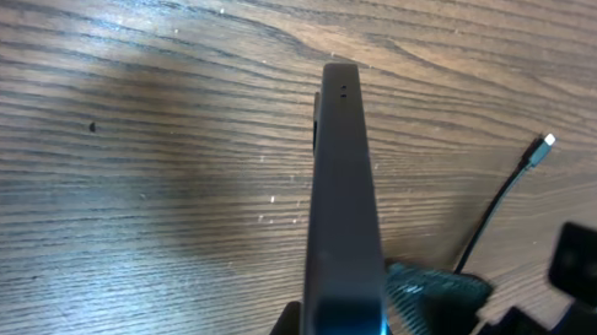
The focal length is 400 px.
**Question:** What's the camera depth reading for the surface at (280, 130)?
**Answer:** 7.4 inches

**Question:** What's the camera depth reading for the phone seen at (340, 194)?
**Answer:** 2.7 inches

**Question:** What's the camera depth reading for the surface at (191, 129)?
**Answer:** 6.6 inches

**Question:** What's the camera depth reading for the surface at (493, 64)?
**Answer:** 9.7 inches

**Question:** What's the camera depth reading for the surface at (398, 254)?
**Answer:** 10.3 inches

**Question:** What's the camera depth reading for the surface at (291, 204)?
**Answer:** 8.0 inches

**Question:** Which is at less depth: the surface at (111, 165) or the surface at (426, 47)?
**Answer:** The surface at (111, 165)

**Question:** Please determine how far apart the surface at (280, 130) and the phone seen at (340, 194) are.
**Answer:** 4.8 inches

